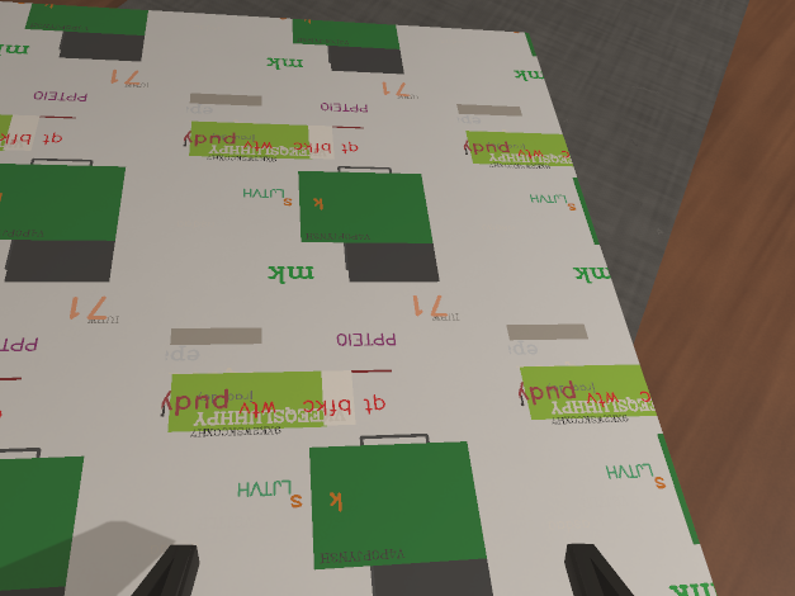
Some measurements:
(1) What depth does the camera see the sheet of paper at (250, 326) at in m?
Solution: 0.197 meters
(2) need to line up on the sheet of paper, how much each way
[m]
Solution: 0.036 meters left; 0.006 meters up
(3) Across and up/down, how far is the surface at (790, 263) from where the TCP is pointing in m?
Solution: 0.141 meters right; 0.002 meters up
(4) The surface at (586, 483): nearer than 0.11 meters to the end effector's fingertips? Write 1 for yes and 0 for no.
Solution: 1
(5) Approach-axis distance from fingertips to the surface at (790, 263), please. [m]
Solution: 0.123 meters
